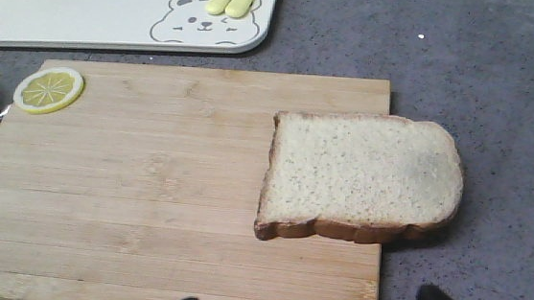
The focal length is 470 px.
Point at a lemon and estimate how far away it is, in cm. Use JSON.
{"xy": [50, 89], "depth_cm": 41.9}
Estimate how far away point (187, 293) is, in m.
0.302
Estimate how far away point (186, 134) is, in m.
0.387
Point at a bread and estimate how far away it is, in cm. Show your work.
Pixel: (357, 177)
Edge pixels: (265, 174), (462, 182)
Span in pixels = √((462 - 265)² + (182 - 174)²) = 197 px
Actual span ≈ 13.6 cm
Distance = focal length · actual span / span in pixels = 470 · 13.6 / 197 = 32.4 cm
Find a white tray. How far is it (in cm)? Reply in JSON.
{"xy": [154, 14], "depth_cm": 51.6}
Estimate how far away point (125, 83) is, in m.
0.428
